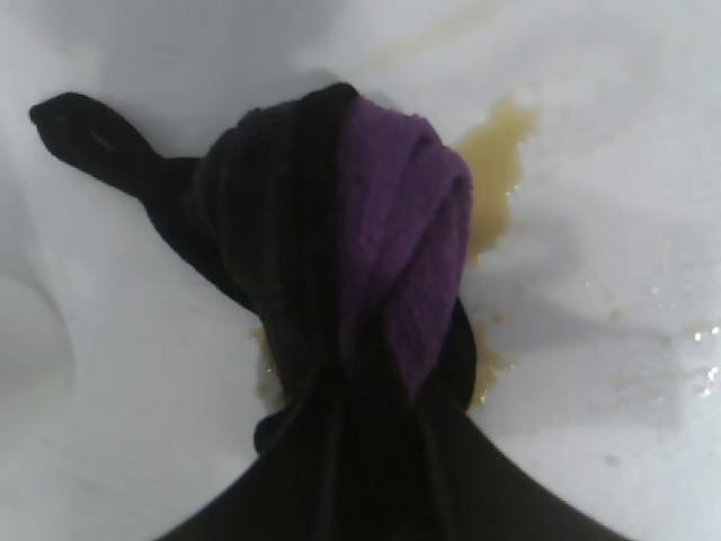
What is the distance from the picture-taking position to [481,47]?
0.140 metres

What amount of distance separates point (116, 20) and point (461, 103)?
3.78 inches

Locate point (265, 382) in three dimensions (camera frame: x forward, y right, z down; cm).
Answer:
(15.5, -2.7, 3.3)

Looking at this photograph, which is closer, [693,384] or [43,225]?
[693,384]

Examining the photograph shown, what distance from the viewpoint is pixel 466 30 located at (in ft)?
0.462

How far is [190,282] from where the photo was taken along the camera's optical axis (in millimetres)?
158

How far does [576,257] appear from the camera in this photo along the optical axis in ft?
0.456

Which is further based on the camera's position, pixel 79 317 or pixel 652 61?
pixel 79 317

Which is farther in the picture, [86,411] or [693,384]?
[86,411]

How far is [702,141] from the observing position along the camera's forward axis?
0.133 metres

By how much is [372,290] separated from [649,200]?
0.074 m

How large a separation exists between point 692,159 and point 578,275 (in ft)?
0.119

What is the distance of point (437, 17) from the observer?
0.465 feet

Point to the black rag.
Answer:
[338, 259]

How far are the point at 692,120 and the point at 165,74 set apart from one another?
132mm

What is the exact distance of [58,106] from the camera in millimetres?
157

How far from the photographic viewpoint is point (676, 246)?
0.443 ft

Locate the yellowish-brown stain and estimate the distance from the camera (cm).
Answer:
(496, 152), 14.1 cm

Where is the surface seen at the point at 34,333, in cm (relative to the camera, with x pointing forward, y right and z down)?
(16.8, -9.5, 2.2)
